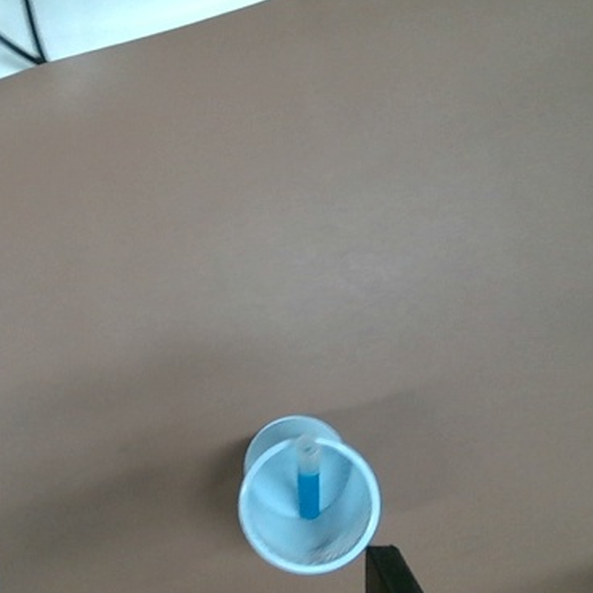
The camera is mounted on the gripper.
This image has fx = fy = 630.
distance from fingertips to the marker near (310, 487) - 284 millimeters
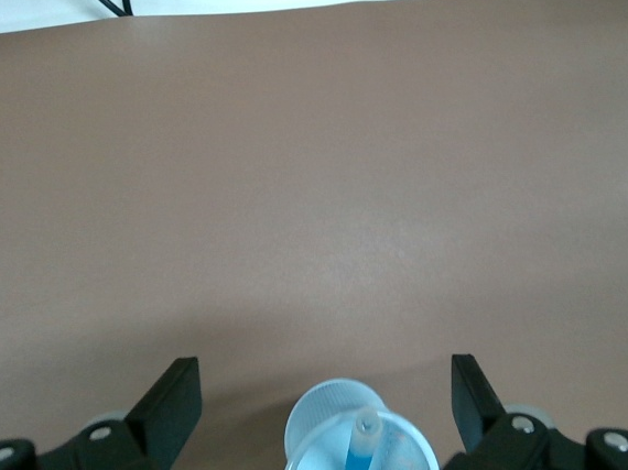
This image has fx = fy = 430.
distance from fingertips to the blue marker near (359, 443) - 102 millimeters
